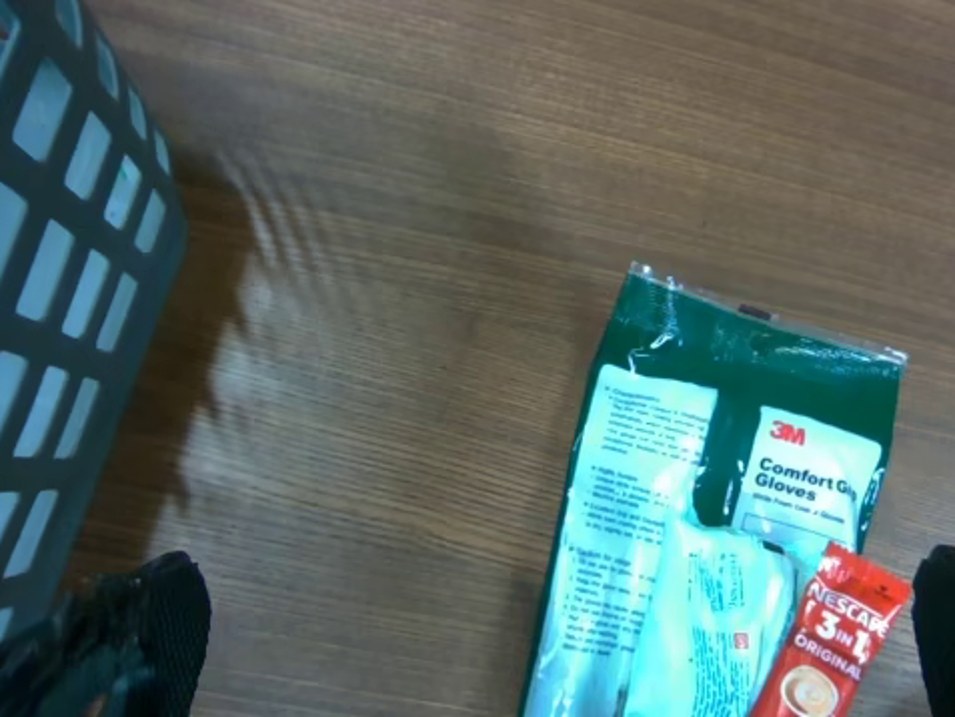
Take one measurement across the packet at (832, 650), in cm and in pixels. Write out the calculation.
Actual span ≈ 2.7 cm
Edge pixels: (793, 629), (865, 668)
Span in the image = √((865 − 793)² + (668 − 629)²) = 82 px
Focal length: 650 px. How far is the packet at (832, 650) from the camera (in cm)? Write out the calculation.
Depth = focal length × actual span ÷ span in the image = 650 × 2.7 ÷ 82 = 21.4 cm
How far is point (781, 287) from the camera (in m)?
0.316
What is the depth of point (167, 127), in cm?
28.9
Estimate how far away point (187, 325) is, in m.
0.272
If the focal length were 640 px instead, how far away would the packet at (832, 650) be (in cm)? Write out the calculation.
Depth = focal length × actual span ÷ span in the image = 640 × 2.7 ÷ 82 = 21.1 cm
